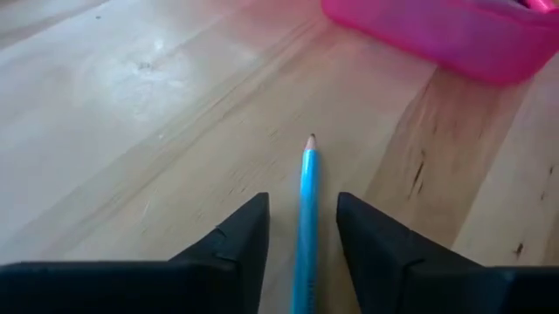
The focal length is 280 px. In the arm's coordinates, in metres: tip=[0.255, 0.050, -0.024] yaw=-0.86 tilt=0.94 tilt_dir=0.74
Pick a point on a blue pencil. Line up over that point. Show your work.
Blue pencil: at (307, 201)
Spot straight below the gripper: (307, 208)
Offset right in the picture: about 0.000 m
Offset up in the picture: about 0.000 m
Picture right, in the arm's axes = (cos(yaw), sin(yaw)) = (cos(-0.86), sin(-0.86)) = (0.652, -0.758)
Picture up, in the arm's axes = (-sin(yaw), cos(yaw)) = (0.758, 0.652)
Move = offset right * picture right + offset up * picture up = 0.000 * (0.652, -0.758) + 0.000 * (0.758, 0.652) = (0.000, 0.000) m
Goal = tip + move = (0.255, 0.050) + (0.000, 0.000) = (0.255, 0.050) m
Distance to move = sqrt(0.000^2 + 0.000^2) = 0.000 m
Lined up before the move (within 0.02 m)? 0.000 < 0.02, so yes
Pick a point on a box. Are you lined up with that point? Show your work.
Box: at (454, 35)
Spot straight below the gripper: (307, 208)
Offset right in the picture: about 0.078 m
Offset up in the picture: about 0.086 m
Picture right, in the arm's axes = (cos(yaw), sin(yaw)) = (cos(-0.86), sin(-0.86)) = (0.652, -0.758)
Picture up, in the arm's axes = (-sin(yaw), cos(yaw)) = (0.758, 0.652)
Move = offset right * picture right + offset up * picture up = 0.078 * (0.652, -0.758) + 0.086 * (0.758, 0.652) = (0.116, -0.003) m
Goal = tip + move = (0.255, 0.050) + (0.116, -0.003) = (0.371, 0.047) m
Distance to move = sqrt(0.116^2 + (-0.003)^2) = 0.116 m
Lined up (within 0.02 m)? 0.116 >= 0.02, so no
